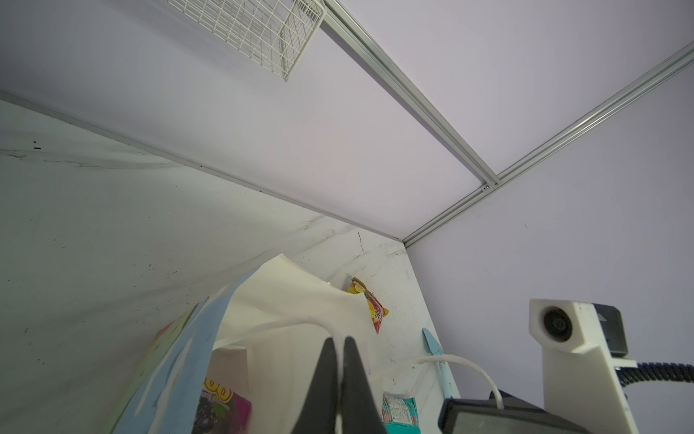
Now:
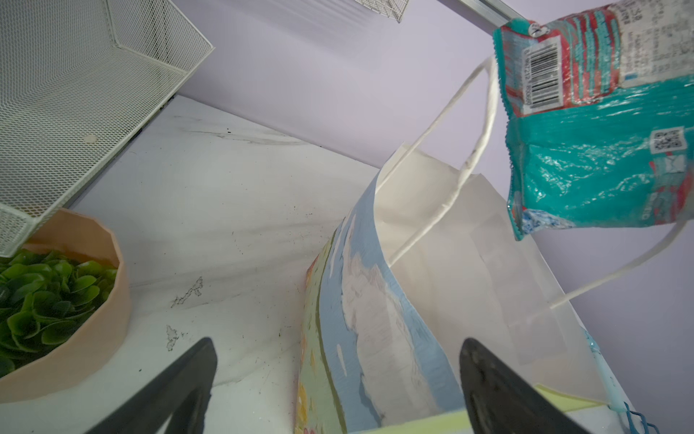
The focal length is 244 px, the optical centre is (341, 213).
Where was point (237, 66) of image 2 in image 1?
[55, 50]
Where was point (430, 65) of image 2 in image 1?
[329, 105]
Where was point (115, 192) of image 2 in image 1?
out of view
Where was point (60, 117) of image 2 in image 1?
out of view
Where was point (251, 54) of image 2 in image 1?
[81, 39]
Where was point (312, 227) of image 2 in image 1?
[176, 291]
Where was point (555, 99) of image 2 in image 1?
moved
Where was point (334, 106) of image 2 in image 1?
[219, 127]
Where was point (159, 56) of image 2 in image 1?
out of view
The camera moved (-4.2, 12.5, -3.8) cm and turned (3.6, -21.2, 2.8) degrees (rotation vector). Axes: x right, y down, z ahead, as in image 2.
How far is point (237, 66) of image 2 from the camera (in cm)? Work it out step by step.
Match in image 1: (55, 50)
Lens distortion: small, but non-square pixels can throw off triangulation
Depth: about 54.3 cm
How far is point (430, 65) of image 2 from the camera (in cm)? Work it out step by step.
Match in image 1: (329, 105)
Lens distortion: small, but non-square pixels can throw off triangulation
Depth: about 54.0 cm
